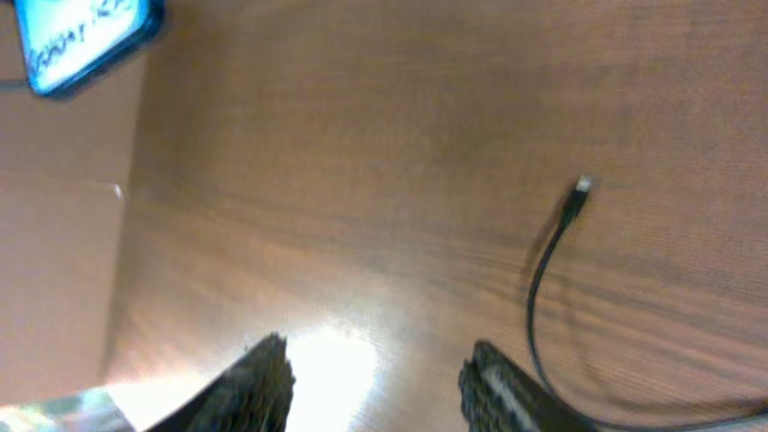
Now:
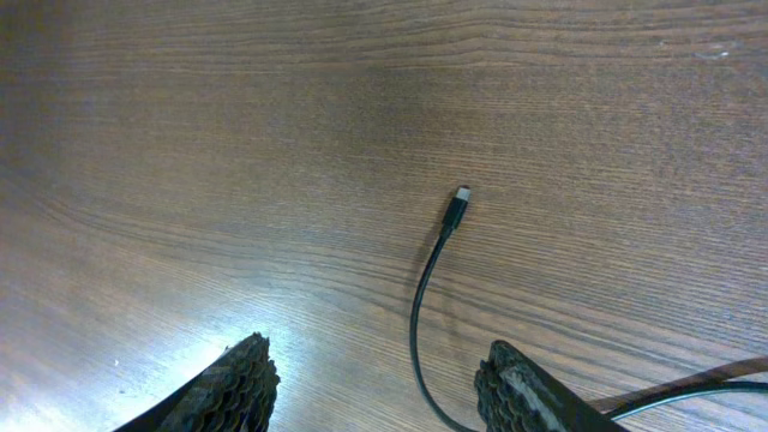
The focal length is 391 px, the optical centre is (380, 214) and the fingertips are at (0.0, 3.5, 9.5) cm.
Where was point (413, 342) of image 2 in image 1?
[529, 330]
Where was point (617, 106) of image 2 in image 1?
out of view
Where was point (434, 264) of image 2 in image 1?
[551, 255]
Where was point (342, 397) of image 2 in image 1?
[452, 380]
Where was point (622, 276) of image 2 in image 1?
out of view
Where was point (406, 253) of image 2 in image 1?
[522, 243]
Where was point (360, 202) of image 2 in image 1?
[477, 195]
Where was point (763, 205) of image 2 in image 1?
out of view
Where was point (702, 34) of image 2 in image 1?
out of view
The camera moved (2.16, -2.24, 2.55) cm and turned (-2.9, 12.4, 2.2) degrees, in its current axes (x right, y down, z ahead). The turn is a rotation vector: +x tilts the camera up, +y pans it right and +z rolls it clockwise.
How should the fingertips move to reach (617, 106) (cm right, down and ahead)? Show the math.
In image 1: out of view, so can't triangulate
Depth ≈ 20.5 cm
Right of the camera ≈ 12.6 cm
Down from the camera ≈ -5.8 cm
Offset = (right, down, depth) - fingertips = (12.6, -5.8, 20.5) - (0.0, 3.5, 9.5) = (12.6, -9.3, 11.0) cm
Would the fingertips close on that exact spot? no
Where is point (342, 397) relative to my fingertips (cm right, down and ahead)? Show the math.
In image 1: (452, 380)
Lens distortion: small
Corrected for the turn = (452, 380) rotated by (2.9, -12.4, -2.2) degrees = (372, 353)
Disparity in y = 353 - 397 = -44 px
Pixels from centre = 353 - 214 = 139 px
Depth = (focal length × move down - pixels from centre × move ahead) / disparity = (391 × (-2.24) - 139 × 2.55) / (-44) = (-875.84 - 354.45) / (-44) = -1230.29 / (-44) = 28.0 cm
Right of the camera = (x - centre x) × depth / focal length = (342 - 380) × 28.0 / 391 = -2.7 cm
Down from the camera = (y - centre y) × depth / focal length = (397 - 214) × 28.0 / 391 = 13.1 cm
Offset = (right, down, depth) - fingertips = (-2.7, 13.1, 28.0) - (0.0, 3.5, 9.5) = (-2.7, 9.6, 18.5) cm
Would the fingertips close on that exact spot? no
